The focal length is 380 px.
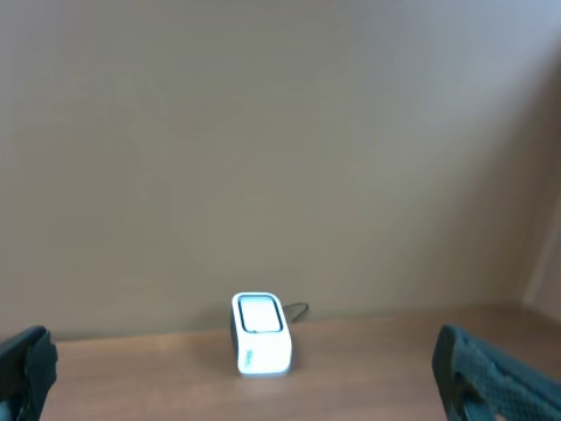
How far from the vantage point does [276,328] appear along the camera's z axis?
0.634 m

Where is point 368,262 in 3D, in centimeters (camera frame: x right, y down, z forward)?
(18.4, 11.0, 82.0)

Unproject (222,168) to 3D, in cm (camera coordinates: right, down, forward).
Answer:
(-10.0, -7.1, 63.9)

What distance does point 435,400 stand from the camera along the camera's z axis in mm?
626

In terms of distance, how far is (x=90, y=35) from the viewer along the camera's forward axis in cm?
50.3

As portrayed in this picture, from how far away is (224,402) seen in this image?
548mm

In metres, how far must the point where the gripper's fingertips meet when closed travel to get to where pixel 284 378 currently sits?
0.576

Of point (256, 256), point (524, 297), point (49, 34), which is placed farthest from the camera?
point (524, 297)

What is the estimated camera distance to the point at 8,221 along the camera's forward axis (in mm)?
536

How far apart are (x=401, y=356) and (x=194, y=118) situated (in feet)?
1.867

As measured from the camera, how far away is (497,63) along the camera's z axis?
2.558ft

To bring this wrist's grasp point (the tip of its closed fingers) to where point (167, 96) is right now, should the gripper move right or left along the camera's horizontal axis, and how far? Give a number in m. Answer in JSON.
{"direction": "left", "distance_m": 0.164}

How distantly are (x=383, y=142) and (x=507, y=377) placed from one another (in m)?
0.702

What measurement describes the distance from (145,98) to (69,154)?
0.142 meters

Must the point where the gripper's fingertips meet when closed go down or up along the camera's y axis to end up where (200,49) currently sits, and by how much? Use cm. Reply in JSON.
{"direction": "up", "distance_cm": 27.8}

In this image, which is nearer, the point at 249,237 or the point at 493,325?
the point at 249,237

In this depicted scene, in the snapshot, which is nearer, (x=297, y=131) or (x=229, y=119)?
(x=229, y=119)

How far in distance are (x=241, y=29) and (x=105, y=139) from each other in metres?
0.267

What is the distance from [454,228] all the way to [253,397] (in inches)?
22.82

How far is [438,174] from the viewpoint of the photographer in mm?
813

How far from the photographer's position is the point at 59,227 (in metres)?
0.567

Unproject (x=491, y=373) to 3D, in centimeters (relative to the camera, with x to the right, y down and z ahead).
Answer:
(4.1, 3.2, 7.7)

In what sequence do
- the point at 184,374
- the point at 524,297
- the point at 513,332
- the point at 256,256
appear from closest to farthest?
1. the point at 184,374
2. the point at 256,256
3. the point at 513,332
4. the point at 524,297

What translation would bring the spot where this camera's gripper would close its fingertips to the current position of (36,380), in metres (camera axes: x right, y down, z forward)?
(-0.047, 0.006, -0.012)

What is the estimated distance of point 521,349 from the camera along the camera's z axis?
819 millimetres

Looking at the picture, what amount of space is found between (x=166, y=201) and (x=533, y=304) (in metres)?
0.955

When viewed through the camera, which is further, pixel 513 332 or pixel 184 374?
pixel 513 332
